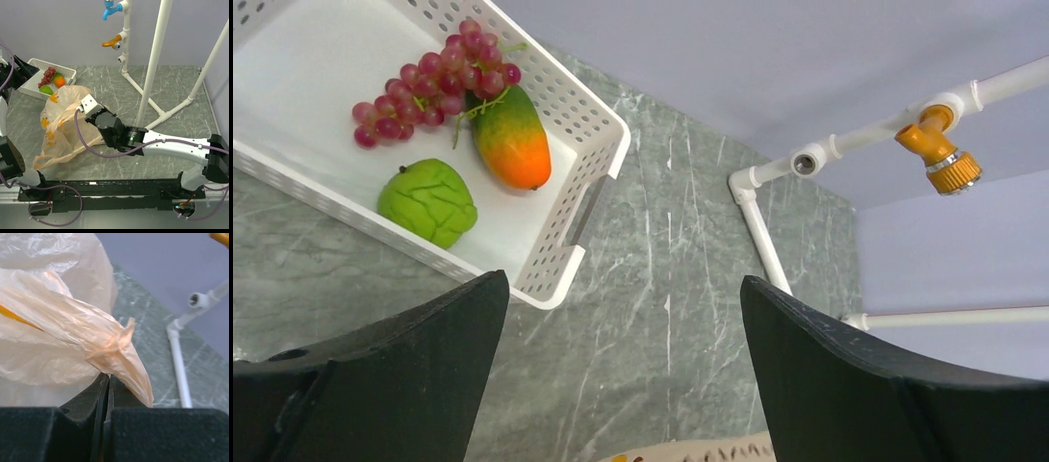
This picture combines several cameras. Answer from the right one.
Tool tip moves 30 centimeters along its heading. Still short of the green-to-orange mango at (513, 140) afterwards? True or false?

False.

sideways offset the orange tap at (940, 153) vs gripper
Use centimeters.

27.7 centimeters right.

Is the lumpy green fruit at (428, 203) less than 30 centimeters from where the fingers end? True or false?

True.

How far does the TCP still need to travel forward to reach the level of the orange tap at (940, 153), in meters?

0.214 meters.

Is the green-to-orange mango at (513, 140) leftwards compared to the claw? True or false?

True.

